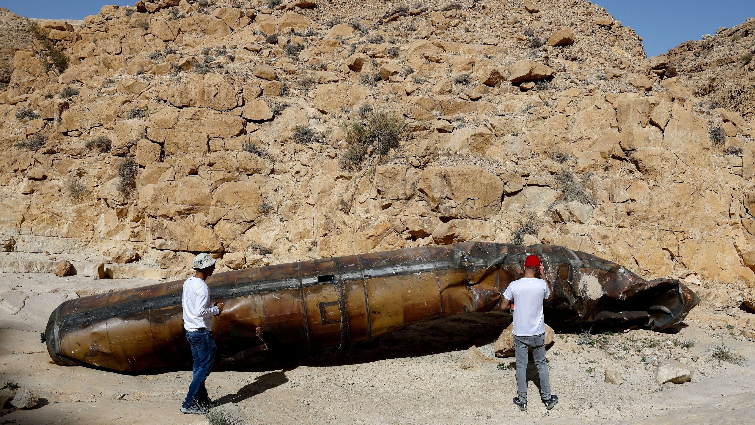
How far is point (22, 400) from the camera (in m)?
4.223
